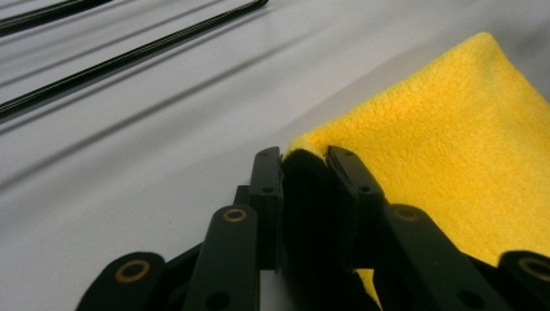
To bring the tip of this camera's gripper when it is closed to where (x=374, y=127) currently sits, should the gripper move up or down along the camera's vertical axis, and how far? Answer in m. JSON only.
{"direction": "up", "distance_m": 0.017}

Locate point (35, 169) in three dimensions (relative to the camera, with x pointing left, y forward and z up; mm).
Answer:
(85, 99, -5)

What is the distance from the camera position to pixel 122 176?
104 millimetres

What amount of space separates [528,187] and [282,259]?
0.10 metres

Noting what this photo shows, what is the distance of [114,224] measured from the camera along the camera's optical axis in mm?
98

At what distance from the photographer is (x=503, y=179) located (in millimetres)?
103

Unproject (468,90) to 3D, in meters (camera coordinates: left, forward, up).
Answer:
(-0.081, 0.117, 0.028)

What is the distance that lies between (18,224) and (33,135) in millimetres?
33

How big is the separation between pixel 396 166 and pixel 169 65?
104 millimetres

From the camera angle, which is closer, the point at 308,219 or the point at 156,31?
the point at 308,219

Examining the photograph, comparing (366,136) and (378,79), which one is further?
(378,79)

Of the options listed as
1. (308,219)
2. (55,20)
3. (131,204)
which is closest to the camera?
(308,219)

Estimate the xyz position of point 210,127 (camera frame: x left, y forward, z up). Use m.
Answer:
(0.027, 0.118, 0.012)

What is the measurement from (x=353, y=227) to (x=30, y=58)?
0.14 meters

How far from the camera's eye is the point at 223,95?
12.5 cm

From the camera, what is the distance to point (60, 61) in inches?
4.55

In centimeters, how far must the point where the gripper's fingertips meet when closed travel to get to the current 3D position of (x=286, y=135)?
2.0

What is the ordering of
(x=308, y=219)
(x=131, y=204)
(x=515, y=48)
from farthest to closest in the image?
1. (x=515, y=48)
2. (x=131, y=204)
3. (x=308, y=219)

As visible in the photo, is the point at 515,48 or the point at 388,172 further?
the point at 515,48

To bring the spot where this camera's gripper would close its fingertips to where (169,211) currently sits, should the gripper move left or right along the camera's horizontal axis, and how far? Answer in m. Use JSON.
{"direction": "left", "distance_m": 0.048}

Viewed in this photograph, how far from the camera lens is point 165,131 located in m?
0.11

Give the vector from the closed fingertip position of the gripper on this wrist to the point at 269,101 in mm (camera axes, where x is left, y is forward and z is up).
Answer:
(12, 15, 32)

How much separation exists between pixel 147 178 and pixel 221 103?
0.04 meters

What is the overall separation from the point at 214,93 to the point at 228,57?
0.02 metres

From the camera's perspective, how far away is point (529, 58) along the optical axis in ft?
0.58

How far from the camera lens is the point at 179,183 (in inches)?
4.23

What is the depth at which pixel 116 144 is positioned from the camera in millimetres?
108
